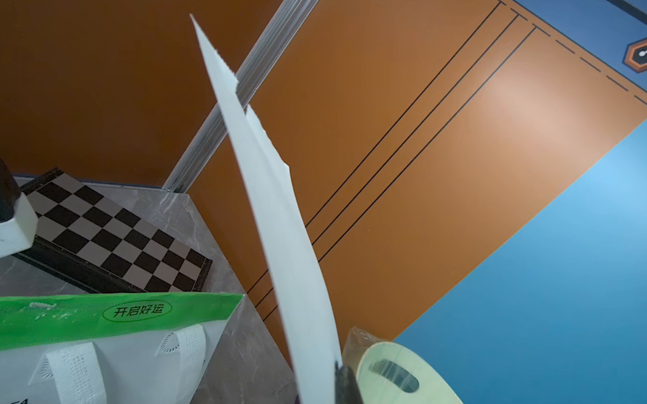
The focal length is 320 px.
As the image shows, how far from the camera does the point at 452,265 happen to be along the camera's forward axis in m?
0.55

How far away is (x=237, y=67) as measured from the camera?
0.74 m

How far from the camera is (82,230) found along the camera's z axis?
0.53 m

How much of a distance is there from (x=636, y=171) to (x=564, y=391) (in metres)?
0.32

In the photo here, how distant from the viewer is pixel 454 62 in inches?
22.03

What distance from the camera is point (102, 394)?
24.0cm

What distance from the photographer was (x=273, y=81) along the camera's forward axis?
0.75m

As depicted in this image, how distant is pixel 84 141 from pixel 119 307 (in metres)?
0.55

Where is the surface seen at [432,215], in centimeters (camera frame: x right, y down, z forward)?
(19.9, 2.1, 56.9)

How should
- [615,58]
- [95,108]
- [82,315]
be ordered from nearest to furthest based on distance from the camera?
[82,315] → [615,58] → [95,108]

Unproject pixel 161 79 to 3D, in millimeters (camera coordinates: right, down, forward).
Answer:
(-322, -229, 651)

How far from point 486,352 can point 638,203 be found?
303mm

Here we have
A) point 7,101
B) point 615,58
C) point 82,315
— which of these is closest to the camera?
point 82,315

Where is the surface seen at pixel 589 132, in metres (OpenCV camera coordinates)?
(0.401, -0.097, 0.461)

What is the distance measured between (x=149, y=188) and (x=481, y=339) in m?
0.80

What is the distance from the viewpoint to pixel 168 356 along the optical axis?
0.28 meters

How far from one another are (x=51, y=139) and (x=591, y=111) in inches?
35.86

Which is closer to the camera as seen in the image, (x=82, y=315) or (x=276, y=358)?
(x=82, y=315)

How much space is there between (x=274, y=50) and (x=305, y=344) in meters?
0.76

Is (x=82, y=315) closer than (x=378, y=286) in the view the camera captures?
Yes

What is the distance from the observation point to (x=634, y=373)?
1.415ft

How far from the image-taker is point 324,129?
0.68m

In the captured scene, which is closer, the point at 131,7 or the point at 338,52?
the point at 131,7
